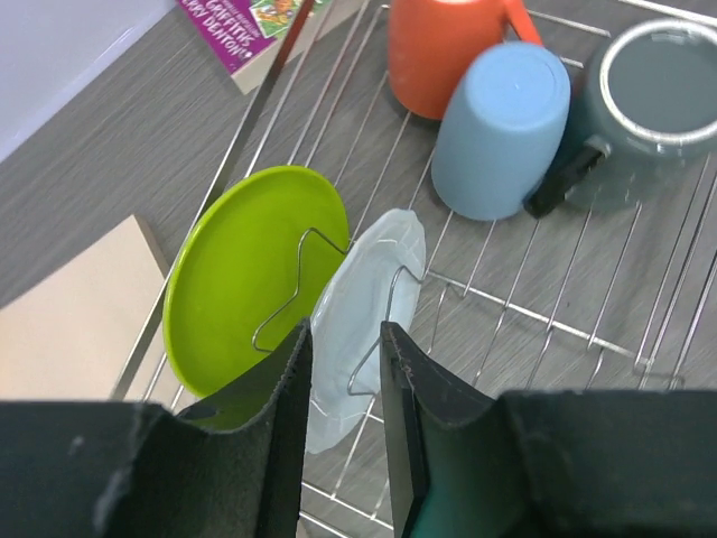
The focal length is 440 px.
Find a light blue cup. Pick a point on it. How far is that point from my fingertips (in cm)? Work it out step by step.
Where the fingertips would meet: pixel (349, 325), depth ≈ 14.9 cm
Light blue cup: pixel (506, 114), depth ≈ 21.8 cm
Ahead = object depth - fingertip depth = 21.8 - 14.9 = 6.9 cm
Right of the fingertips ≈ 7.7 cm
Down from the fingertips ≈ -9.6 cm
Straight-line distance = √(ahead² + right² + down²) = √(6.9² + 7.7² + (-9.6)²) = 14.1 cm
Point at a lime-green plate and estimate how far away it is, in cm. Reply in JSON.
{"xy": [235, 271], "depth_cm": 24.7}
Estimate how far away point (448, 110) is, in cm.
25.1
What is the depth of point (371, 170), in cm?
36.5
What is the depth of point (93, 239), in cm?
39.4
